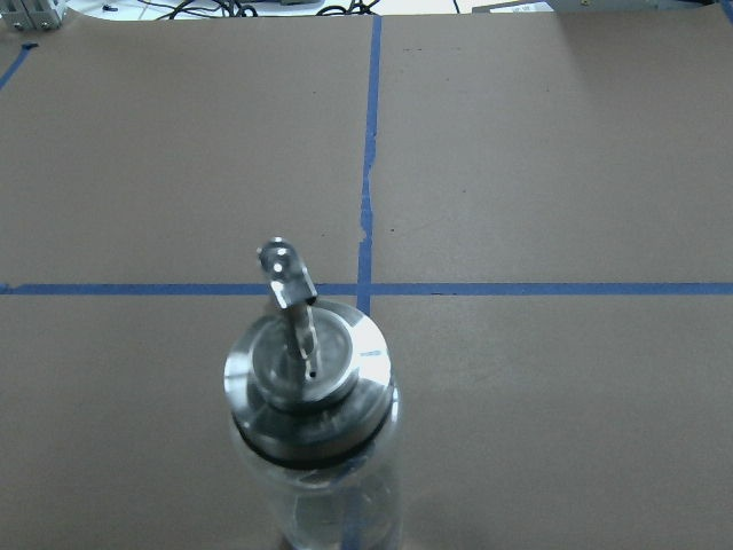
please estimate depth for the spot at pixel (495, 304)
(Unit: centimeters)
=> The camera is 37.1 cm from the spot at pixel (495, 304).
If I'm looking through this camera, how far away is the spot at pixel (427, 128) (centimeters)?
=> Maybe 49.4 cm.
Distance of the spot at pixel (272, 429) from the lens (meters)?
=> It's roughly 0.151 m from the lens.
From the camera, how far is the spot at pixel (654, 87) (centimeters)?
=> I'd say 52.3 cm.
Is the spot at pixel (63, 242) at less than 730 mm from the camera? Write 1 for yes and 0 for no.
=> 1
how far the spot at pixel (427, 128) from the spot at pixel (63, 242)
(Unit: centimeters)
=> Just about 32.5 cm.
